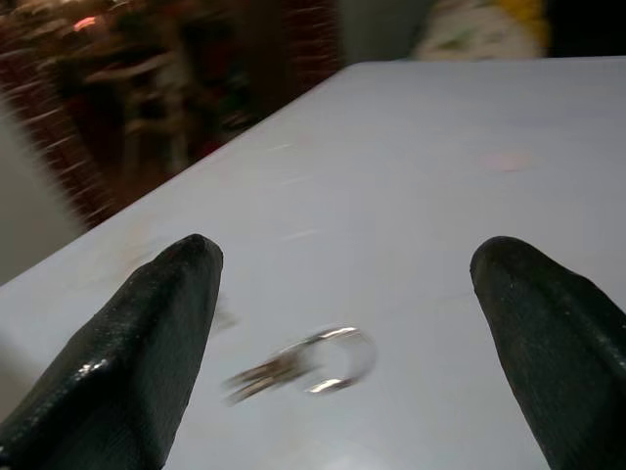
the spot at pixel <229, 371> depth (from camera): 255 mm.
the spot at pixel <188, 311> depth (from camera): 79 mm.
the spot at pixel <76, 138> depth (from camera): 834 mm.
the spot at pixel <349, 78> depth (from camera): 879 mm.
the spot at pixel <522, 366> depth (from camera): 81 mm.
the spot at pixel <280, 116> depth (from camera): 792 mm.
